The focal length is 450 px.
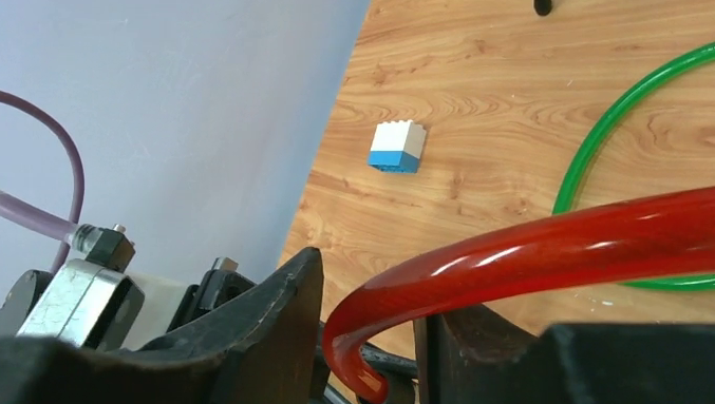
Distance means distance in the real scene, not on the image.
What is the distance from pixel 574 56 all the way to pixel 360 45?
15.75 inches

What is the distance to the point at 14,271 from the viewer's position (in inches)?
24.30

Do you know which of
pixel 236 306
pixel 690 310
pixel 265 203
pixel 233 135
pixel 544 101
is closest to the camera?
pixel 236 306

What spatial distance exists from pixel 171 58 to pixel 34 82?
17.2 centimetres

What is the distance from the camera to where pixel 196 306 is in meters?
0.22

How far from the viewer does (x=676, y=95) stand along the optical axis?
0.36m

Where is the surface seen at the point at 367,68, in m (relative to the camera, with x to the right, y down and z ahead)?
(0.017, -0.215, 0.728)

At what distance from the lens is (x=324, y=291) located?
0.64 m

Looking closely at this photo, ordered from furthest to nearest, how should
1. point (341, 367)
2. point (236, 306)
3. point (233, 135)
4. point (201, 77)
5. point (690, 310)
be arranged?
point (233, 135) → point (201, 77) → point (690, 310) → point (341, 367) → point (236, 306)

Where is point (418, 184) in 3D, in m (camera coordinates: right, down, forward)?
(0.077, -0.022, 0.563)

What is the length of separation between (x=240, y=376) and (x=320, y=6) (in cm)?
81.1

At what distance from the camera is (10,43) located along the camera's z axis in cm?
57.5

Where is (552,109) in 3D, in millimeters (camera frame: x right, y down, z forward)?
(198, -94, 446)

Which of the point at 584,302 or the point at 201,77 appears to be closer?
the point at 584,302

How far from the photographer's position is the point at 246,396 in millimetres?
78

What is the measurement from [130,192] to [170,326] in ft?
1.73

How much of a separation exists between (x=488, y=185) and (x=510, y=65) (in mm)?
142

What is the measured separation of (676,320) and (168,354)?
367 millimetres

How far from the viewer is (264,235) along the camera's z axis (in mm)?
814

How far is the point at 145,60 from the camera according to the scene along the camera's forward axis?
2.170 feet

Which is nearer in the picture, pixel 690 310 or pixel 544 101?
pixel 690 310

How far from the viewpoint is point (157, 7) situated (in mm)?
657

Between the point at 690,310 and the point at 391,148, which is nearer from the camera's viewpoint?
the point at 690,310
